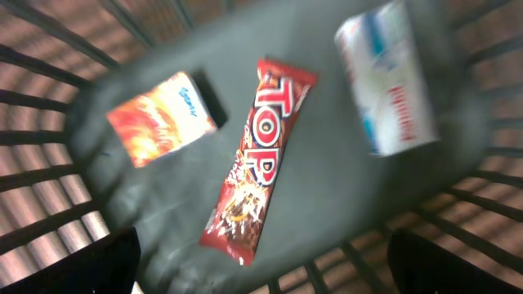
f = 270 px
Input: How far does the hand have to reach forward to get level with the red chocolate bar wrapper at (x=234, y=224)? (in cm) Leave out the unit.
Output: 11.4
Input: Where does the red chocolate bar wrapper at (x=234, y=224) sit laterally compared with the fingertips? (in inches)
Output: left 1.0
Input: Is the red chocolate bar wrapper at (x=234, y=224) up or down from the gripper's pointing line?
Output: down
